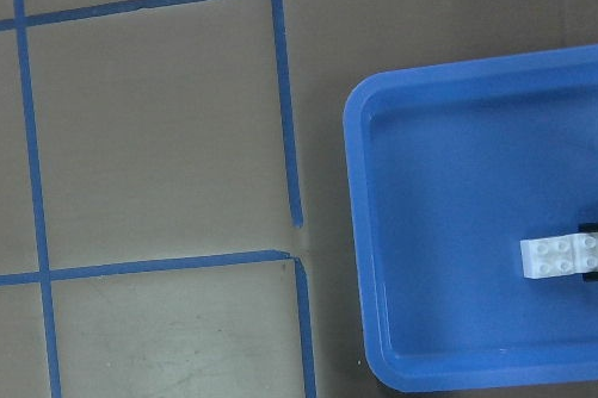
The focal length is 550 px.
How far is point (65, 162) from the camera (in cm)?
52.4
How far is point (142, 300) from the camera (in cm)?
51.8
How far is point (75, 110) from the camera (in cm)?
52.1
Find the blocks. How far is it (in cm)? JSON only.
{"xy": [560, 256], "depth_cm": 45.0}
